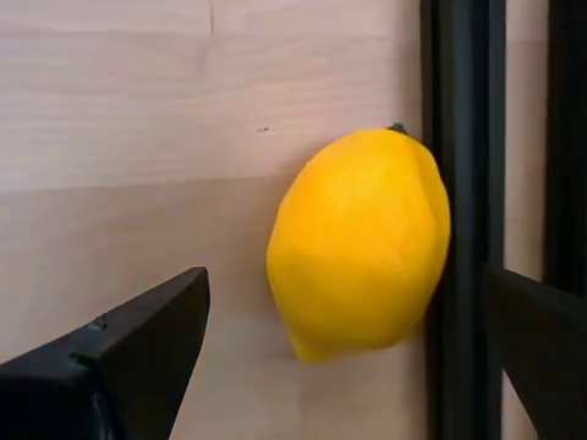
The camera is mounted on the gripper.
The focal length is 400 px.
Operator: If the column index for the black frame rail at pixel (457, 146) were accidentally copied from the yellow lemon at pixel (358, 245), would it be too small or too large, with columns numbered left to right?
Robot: too small
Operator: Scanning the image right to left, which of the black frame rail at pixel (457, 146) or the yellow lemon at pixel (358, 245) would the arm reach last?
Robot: the yellow lemon
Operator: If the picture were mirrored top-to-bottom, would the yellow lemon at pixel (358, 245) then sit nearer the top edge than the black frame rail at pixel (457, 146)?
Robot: yes
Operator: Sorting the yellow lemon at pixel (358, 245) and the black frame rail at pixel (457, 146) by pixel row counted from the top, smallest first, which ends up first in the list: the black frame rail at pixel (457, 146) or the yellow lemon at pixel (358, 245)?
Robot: the black frame rail
